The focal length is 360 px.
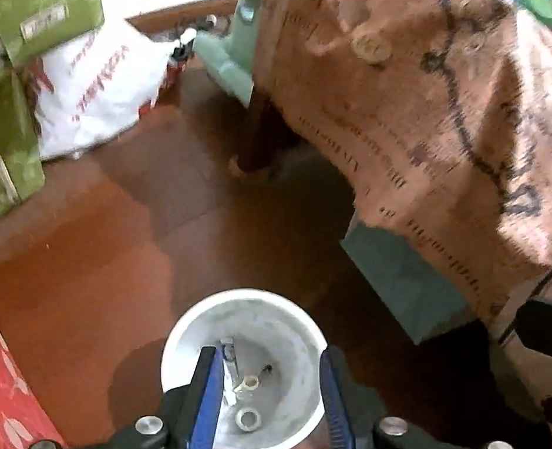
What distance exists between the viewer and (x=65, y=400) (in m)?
0.43

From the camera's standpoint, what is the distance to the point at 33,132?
0.53 m

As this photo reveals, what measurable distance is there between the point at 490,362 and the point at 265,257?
507 mm

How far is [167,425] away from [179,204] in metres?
0.59

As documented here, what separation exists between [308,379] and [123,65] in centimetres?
61.6

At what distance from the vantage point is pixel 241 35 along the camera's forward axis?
0.61 meters

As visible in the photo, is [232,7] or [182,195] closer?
[182,195]

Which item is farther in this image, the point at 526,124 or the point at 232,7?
the point at 232,7

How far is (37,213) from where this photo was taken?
0.56 metres

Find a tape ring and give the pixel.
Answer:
[249,419]

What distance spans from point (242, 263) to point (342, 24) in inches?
16.06

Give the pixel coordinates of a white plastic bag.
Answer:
(97, 83)

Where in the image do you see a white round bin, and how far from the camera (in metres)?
[245, 309], 0.416 metres

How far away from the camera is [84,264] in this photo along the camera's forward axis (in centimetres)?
54.0

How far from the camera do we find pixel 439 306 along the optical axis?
540 millimetres

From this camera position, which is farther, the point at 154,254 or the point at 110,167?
the point at 110,167

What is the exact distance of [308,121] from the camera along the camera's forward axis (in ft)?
1.37

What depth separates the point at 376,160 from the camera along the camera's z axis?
0.33 metres

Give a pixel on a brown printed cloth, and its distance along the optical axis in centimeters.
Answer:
(437,112), 26.3 centimeters

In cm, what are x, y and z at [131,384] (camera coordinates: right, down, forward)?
(-21.7, 23.3, 46.7)

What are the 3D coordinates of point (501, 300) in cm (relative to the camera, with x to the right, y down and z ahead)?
(22.3, 6.9, 30.0)
